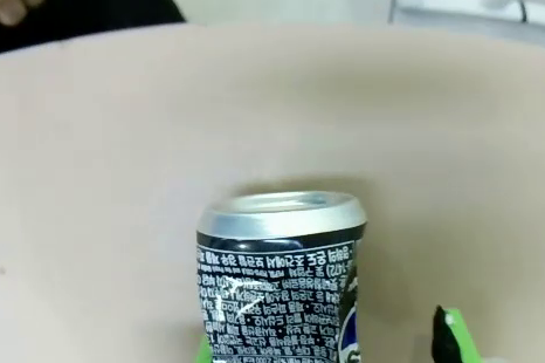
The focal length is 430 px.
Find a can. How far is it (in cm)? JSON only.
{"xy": [276, 253], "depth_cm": 11.2}
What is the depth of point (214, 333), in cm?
12.0
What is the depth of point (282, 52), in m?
0.144
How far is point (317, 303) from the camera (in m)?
0.115
